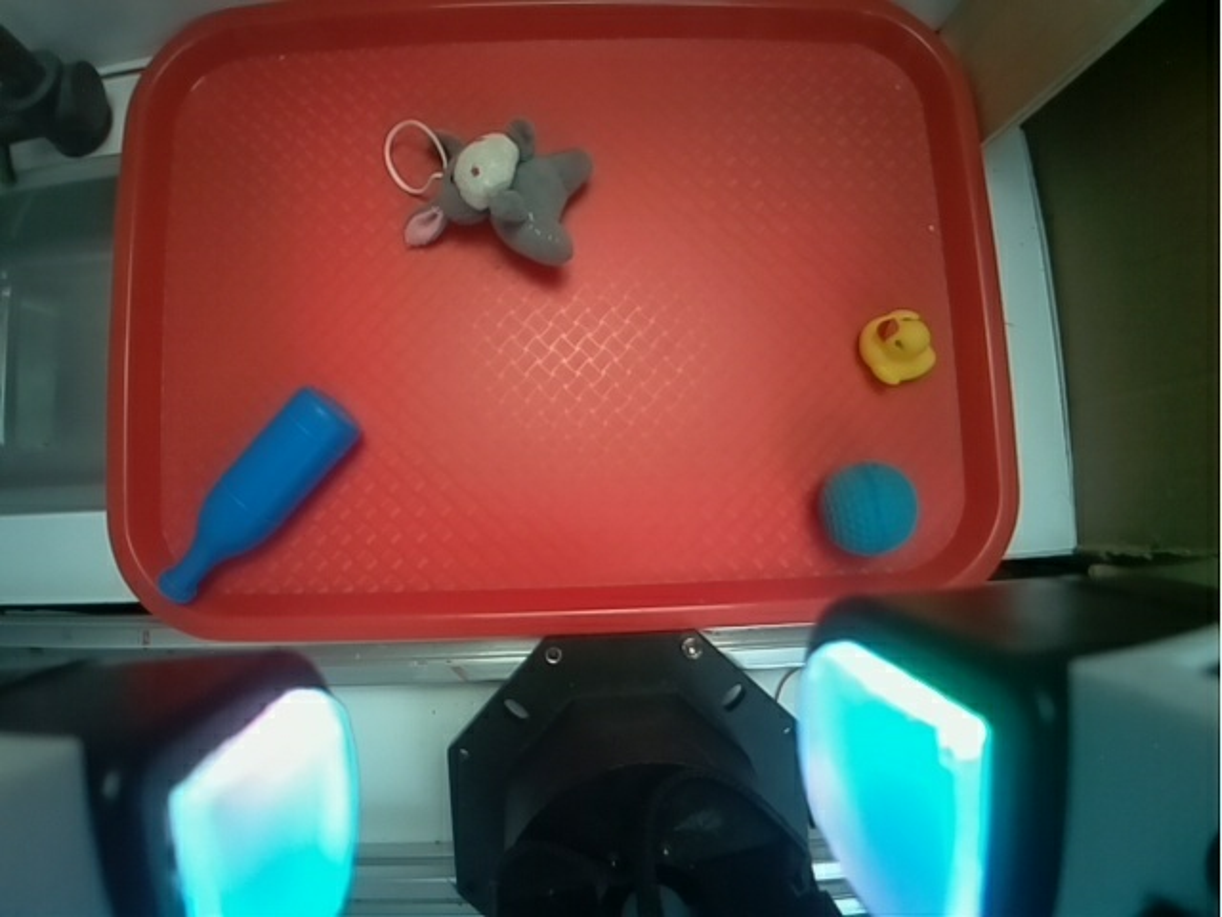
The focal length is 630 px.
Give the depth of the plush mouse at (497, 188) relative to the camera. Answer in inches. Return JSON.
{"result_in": 9.8}
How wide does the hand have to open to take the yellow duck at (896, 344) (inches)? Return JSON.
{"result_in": 1.2}
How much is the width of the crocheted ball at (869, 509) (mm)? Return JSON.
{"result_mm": 40}
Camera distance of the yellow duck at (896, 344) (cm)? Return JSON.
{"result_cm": 27.7}
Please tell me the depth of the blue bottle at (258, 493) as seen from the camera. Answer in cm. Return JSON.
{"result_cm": 25.4}
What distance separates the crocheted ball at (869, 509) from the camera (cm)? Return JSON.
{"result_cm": 25.7}
